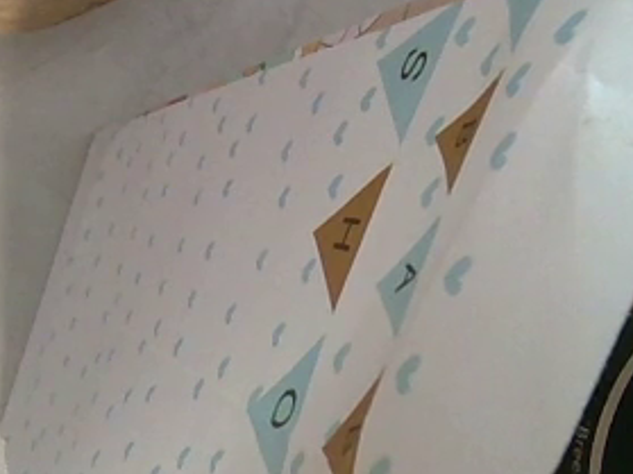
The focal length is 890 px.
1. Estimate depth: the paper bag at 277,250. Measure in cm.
About 12.4 centimeters.
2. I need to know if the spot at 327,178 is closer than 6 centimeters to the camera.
No.
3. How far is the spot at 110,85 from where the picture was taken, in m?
About 0.311 meters.
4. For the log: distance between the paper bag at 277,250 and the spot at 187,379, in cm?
About 2.8 centimeters.
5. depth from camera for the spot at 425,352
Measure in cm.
About 6.8 centimeters.
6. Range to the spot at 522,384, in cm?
About 6.3 centimeters.
